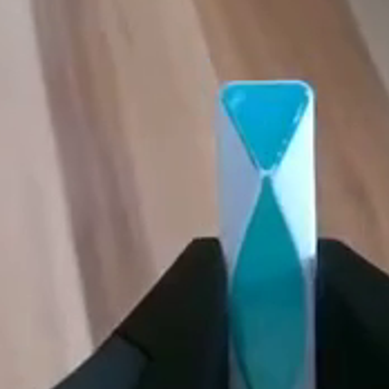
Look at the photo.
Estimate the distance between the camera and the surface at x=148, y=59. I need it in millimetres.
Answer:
Roughly 193 millimeters.
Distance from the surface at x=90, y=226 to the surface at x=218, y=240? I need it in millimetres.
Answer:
Roughly 73 millimeters.
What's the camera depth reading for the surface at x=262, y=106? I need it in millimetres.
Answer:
Roughly 95 millimeters.
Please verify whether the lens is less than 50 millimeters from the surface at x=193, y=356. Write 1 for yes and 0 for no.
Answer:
0
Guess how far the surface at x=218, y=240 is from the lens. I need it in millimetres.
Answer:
Roughly 103 millimeters.
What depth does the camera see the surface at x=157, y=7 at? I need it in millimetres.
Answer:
Roughly 200 millimeters.
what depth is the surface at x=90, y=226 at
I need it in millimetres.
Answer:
Roughly 171 millimeters.
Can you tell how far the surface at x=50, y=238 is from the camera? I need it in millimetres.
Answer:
Roughly 169 millimeters.
